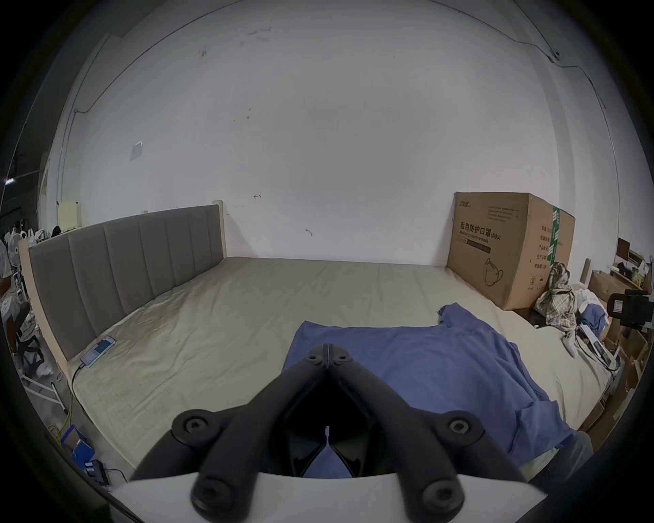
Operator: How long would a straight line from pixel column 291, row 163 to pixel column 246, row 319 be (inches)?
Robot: roughly 35.5 inches
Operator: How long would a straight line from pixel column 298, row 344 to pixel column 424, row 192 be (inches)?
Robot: roughly 42.2 inches
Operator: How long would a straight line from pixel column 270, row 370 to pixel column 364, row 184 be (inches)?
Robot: roughly 40.1 inches
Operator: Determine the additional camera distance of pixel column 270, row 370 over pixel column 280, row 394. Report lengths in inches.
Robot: roughly 12.0 inches
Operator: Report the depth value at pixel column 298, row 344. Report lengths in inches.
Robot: roughly 17.8 inches
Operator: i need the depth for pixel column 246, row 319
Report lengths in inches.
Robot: roughly 21.5 inches
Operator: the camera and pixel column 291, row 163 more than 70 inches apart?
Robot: no
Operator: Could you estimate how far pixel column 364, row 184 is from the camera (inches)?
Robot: roughly 41.1 inches
